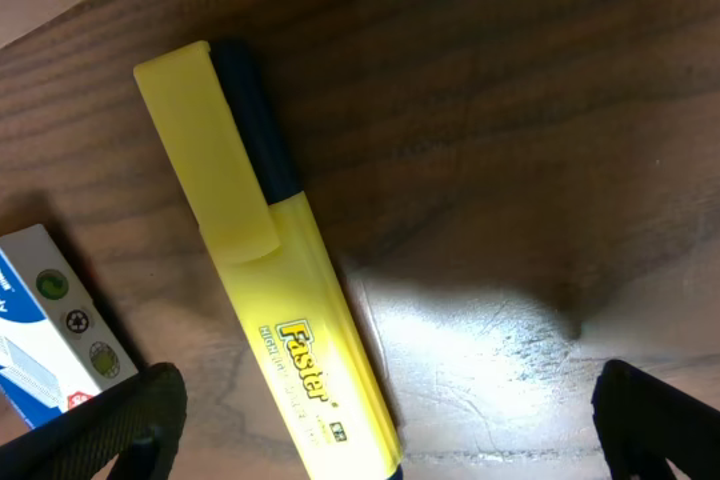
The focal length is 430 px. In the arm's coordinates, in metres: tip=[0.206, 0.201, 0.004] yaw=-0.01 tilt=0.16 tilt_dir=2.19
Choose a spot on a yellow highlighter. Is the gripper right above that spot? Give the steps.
Yellow highlighter: pixel (198, 82)
Going straight down, the gripper lands at: (392, 350)
Offset right in the picture ~ -0.037 m
Offset up in the picture ~ 0.065 m
Picture right, in the arm's axes = (cos(yaw), sin(yaw)) = (cos(-0.01), sin(-0.01)) = (1.000, -0.010)
Picture up, in the arm's axes = (-sin(yaw), cos(yaw)) = (0.010, 1.000)
Move = offset right * picture right + offset up * picture up = -0.037 * (1.000, -0.010) + 0.065 * (0.010, 1.000) = (-0.036, 0.065) m
Goal = tip + move = (0.206, 0.201) + (-0.036, 0.065) = (0.170, 0.266) m
Length of the move = sqrt((-0.036)**2 + 0.065**2) = 0.074 m
Lined up (within 0.02 m)? 0.074 >= 0.02, so no
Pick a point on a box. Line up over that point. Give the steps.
Box: pixel (38, 338)
Going straight down, the gripper lands at: (392, 350)
Offset right in the picture ~ -0.084 m
Offset up in the picture ~ 0.007 m
Picture right, in the arm's axes = (cos(yaw), sin(yaw)) = (cos(-0.01), sin(-0.01)) = (1.000, -0.010)
Picture up, in the arm's axes = (-sin(yaw), cos(yaw)) = (0.010, 1.000)
Move = offset right * picture right + offset up * picture up = -0.084 * (1.000, -0.010) + 0.007 * (0.010, 1.000) = (-0.084, 0.008) m
Goal = tip + move = (0.206, 0.201) + (-0.084, 0.008) = (0.122, 0.209) m
Length of the move = sqrt((-0.084)**2 + 0.008**2) = 0.084 m
Already lined up (within 0.02 m)? 0.084 >= 0.02, so no
